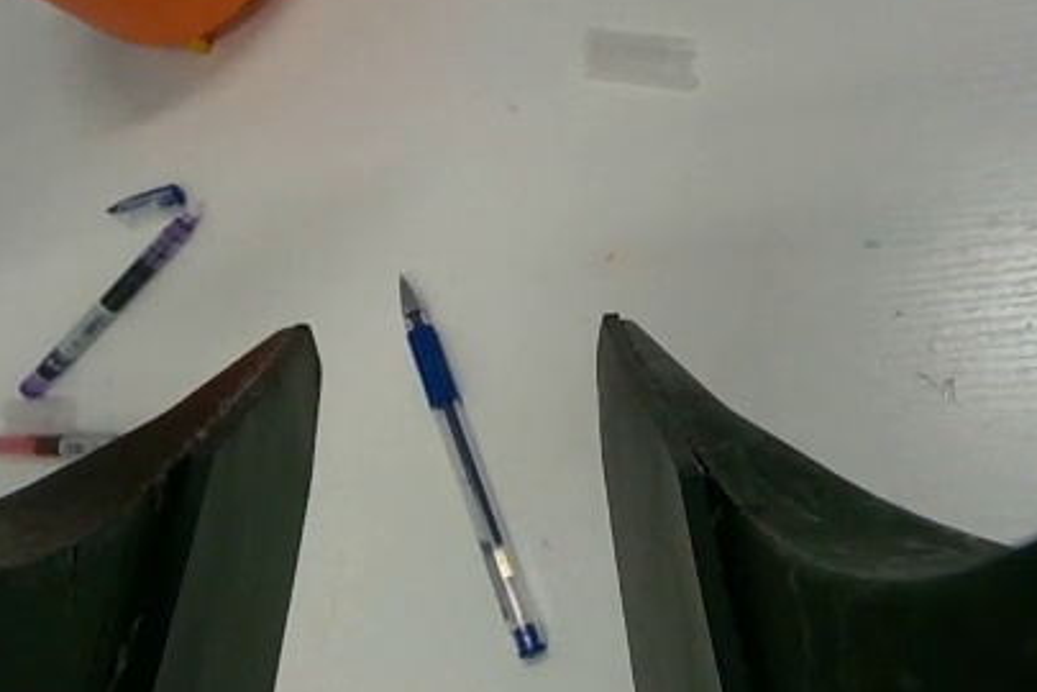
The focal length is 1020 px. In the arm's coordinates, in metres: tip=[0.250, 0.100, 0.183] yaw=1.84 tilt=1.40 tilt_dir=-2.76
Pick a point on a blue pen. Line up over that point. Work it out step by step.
Blue pen: pixel (421, 337)
Spot straight below the gripper: (788, 529)
Error right in the picture ≈ -0.113 m
Error up in the picture ≈ 0.075 m
Picture right, in the arm's axes = (cos(yaw), sin(yaw)) = (cos(1.84), sin(1.84)) = (-0.266, 0.964)
Picture up, in the arm's axes = (-sin(yaw), cos(yaw)) = (-0.964, -0.266)
Move = error right × picture right + error up × picture up = -0.113 × (-0.266, 0.964) + 0.075 × (-0.964, -0.266) = (-0.042, -0.129) m
Target = tip + move = (0.250, 0.100) + (-0.042, -0.129) = (0.208, -0.029) m
Length of the move = √((-0.042)² + (-0.129)²) = 0.136 m
Lined up before the move (within 0.02 m)? 0.136 ≥ 0.02, so no
